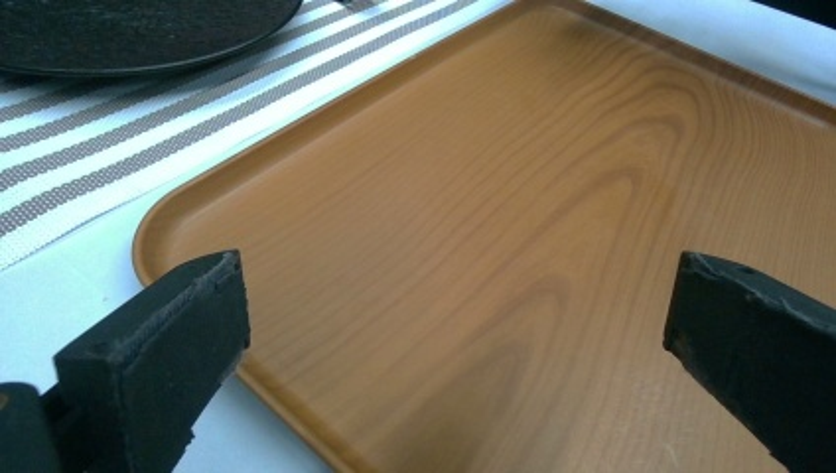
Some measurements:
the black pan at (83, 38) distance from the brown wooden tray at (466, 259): 0.245 m
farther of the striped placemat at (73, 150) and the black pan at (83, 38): the black pan
